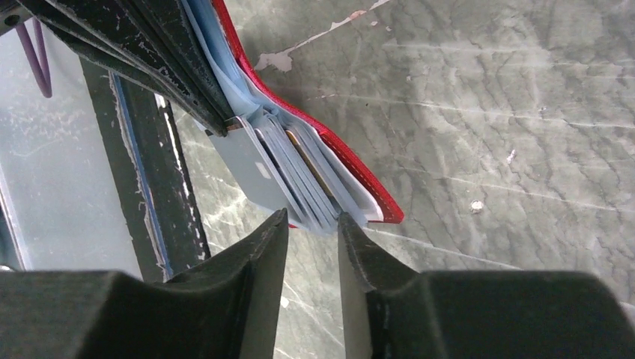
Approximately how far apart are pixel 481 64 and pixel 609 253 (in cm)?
10.1

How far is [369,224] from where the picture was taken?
200 mm

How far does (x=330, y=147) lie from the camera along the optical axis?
13.8cm

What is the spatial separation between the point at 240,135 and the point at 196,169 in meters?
0.154

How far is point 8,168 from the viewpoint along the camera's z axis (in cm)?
53.2

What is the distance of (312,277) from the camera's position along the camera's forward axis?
9.11 inches

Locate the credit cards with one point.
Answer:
(245, 166)

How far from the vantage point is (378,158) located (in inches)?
7.44

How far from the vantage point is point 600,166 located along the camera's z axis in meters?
0.136

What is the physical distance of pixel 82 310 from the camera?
0.031 metres

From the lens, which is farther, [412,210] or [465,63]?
[412,210]

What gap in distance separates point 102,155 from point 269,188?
297mm

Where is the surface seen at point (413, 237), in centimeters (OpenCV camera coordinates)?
(5.2, 3.4, 18.6)

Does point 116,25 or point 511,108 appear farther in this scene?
point 511,108

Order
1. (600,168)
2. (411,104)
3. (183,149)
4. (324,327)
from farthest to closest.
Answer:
1. (183,149)
2. (324,327)
3. (411,104)
4. (600,168)

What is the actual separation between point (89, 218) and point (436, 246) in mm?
418

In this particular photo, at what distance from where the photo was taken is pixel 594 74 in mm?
133

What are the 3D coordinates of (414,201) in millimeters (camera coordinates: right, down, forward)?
(51, 13, 182)
